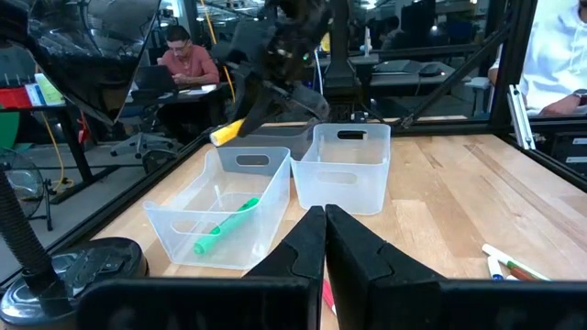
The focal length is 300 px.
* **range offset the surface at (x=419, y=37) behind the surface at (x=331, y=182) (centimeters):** 218
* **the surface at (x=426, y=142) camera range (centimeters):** 66
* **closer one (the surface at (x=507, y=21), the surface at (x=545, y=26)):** surface at (x=507, y=21)
